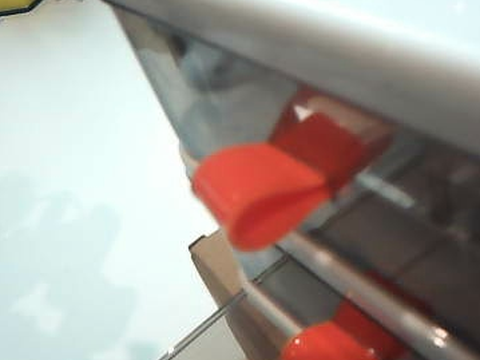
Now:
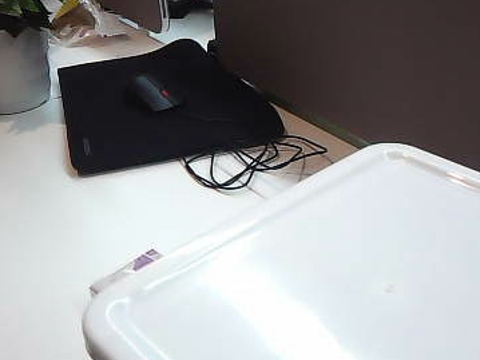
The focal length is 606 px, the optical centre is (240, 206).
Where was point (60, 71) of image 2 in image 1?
out of view
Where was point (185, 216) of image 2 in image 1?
hidden
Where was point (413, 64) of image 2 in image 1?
out of view
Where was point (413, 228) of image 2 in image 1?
out of view
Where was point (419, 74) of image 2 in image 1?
out of view
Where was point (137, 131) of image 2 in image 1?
out of view
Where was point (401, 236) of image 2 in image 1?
out of view
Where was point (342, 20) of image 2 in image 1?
out of view
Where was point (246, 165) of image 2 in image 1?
out of view
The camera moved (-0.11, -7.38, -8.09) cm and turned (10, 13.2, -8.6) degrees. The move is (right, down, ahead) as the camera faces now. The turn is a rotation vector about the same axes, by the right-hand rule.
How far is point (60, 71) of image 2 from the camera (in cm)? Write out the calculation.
Match in image 1: out of view, so can't triangulate
Estimated depth ≈ 106.4 cm
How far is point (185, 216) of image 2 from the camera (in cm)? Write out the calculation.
Match in image 1: hidden, so can't triangulate
Estimated depth ≈ 69.4 cm
